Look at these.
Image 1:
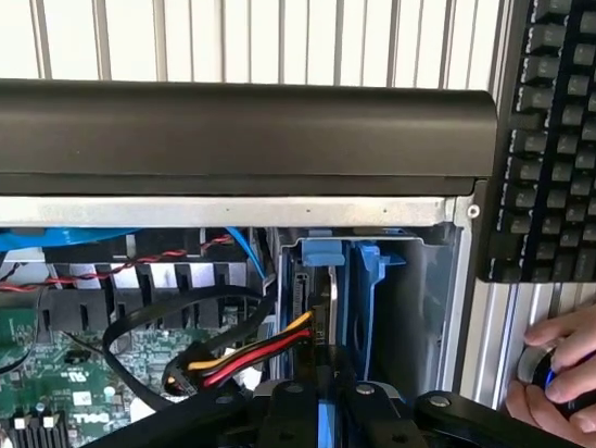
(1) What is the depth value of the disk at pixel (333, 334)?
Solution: It's 0.189 m away.
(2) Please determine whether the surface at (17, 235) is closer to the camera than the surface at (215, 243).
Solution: Yes
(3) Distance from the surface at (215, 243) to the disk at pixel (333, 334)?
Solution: roughly 0.076 m
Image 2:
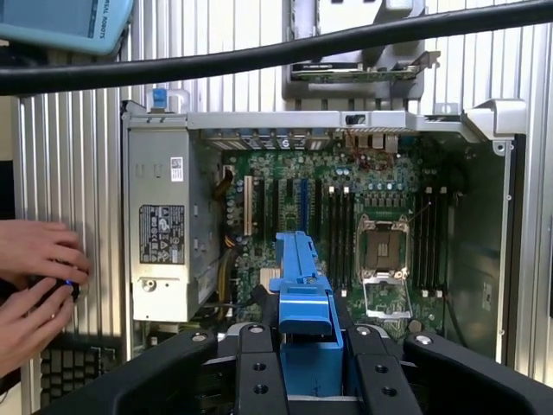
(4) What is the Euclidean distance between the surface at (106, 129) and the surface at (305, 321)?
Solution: It's about 0.532 m.
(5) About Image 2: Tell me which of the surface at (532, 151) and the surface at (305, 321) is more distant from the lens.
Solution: The more distant is the surface at (532, 151).
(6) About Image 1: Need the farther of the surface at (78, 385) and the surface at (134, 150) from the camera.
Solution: The surface at (78, 385) is the farther one.
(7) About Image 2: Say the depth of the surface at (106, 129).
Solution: I'd estimate 0.534 m.
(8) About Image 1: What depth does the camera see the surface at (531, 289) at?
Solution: It's 0.366 m away.
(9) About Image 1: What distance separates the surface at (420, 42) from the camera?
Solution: Close to 0.314 m.
